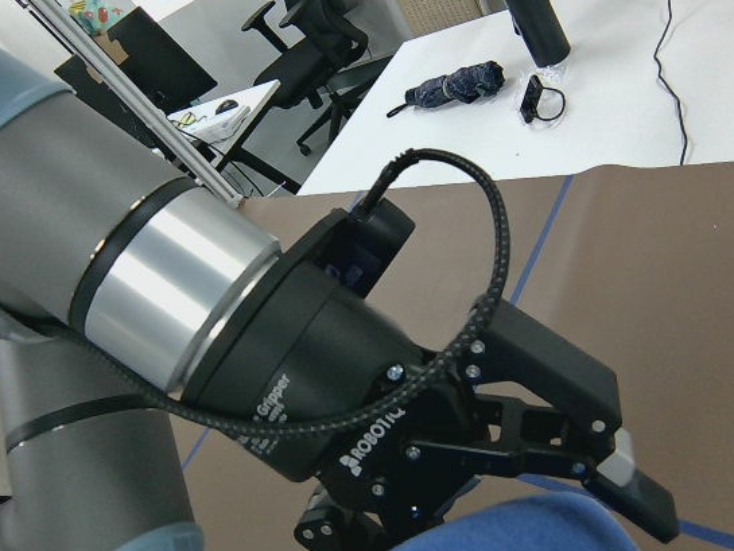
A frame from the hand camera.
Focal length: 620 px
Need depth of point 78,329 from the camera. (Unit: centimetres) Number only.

24.6

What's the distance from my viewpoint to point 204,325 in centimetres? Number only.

23.0

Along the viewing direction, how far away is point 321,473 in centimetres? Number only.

25.2

